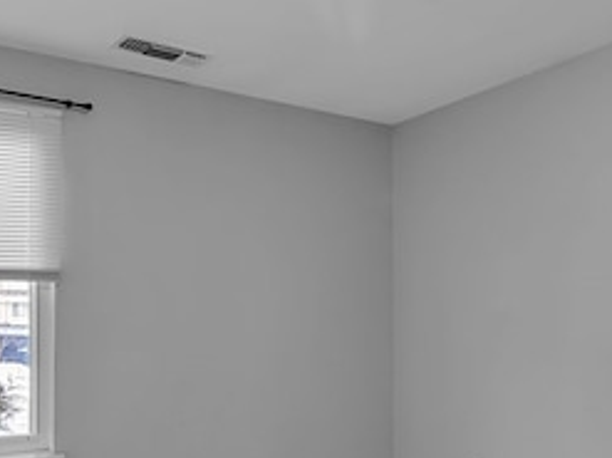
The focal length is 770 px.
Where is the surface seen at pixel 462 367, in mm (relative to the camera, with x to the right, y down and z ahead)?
(907, 802, 4317)

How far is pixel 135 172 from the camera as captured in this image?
4195 millimetres

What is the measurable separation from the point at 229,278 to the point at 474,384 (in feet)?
4.94

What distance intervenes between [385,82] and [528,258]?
3.99 feet

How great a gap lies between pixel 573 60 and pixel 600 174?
1.98 feet

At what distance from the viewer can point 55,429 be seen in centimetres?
384

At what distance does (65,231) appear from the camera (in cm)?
399

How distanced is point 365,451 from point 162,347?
146cm

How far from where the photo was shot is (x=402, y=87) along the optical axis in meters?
4.33

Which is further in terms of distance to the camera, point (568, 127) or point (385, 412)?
point (385, 412)

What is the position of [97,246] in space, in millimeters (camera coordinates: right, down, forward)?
(-1021, 109, 4050)

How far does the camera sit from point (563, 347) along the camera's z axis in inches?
144

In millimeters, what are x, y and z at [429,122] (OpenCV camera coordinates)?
(768, -631, 4762)

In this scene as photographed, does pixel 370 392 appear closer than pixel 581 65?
No

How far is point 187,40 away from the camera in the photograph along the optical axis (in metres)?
3.79

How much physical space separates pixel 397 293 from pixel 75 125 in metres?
2.10

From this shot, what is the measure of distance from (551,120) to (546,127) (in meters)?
0.05

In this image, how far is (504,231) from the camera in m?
4.11

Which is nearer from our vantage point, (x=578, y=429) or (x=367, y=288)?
(x=578, y=429)

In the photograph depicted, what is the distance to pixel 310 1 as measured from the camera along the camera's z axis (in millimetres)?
3298

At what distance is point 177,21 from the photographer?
3.57m
